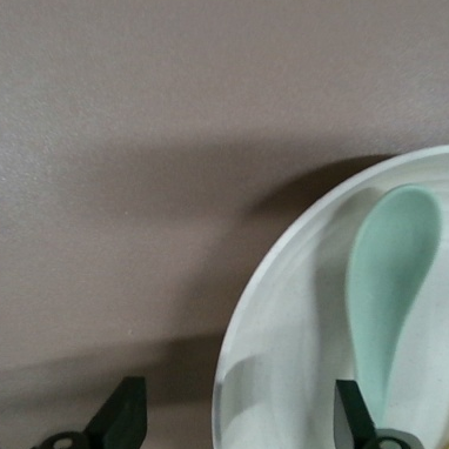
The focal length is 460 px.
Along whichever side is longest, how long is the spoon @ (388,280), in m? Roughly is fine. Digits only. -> 0.08
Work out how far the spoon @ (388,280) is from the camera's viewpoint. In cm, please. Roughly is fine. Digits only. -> 18
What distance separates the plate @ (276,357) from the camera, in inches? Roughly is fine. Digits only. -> 7
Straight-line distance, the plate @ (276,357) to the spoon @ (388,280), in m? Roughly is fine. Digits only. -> 0.06
